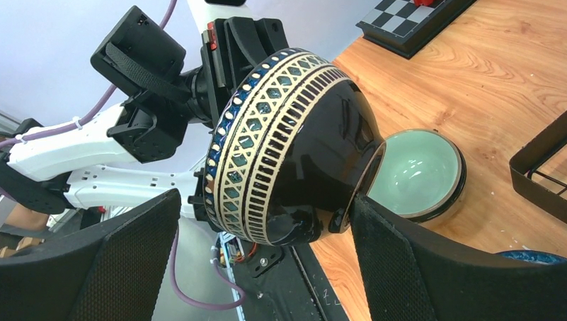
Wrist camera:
Given pixel (x=357, y=9) and pixel (x=46, y=29), return the one farther from the camera. Tell me briefly. Pixel (x=357, y=9) sits farther back.
Camera-to-pixel (x=413, y=313) range (centimetres)? Tell me briefly. 8.1 cm or so.
What's the front-to-back distance from pixel (x=511, y=112) to pixel (x=201, y=148), relative to the camera (centimetres)? Tell me briefly. Pixel (x=201, y=148) is 39.6 cm farther back.
i need the depth for pixel (x=298, y=268)
I need it in centimetres. Tell me briefly. Around 47.9 cm.
Could you work out the distance between pixel (x=298, y=268) and pixel (x=357, y=9) (centimetres)? Tell me briefly. I get 58.4 cm.
